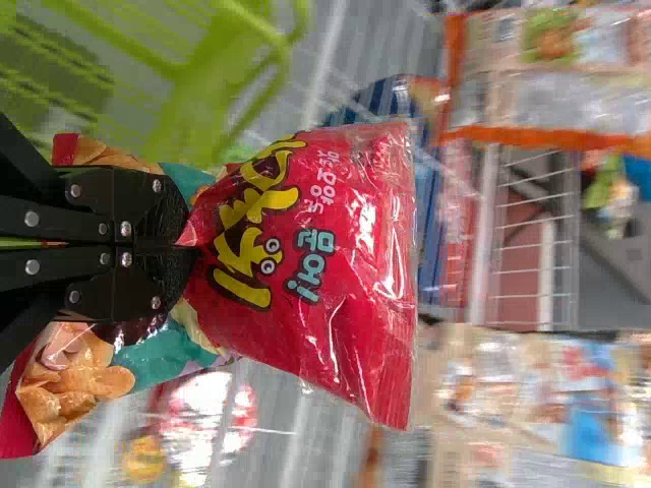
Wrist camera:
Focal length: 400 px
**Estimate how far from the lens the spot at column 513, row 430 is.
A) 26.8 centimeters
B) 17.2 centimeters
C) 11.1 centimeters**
A)

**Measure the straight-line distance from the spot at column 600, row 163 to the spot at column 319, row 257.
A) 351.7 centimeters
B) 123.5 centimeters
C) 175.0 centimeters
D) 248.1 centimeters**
B)

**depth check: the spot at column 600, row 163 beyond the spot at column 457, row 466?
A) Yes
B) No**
A)

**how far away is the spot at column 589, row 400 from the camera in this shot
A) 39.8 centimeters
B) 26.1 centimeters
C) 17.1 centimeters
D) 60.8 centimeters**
B)

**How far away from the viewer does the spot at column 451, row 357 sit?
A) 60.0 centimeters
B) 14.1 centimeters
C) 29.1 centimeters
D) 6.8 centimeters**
C)

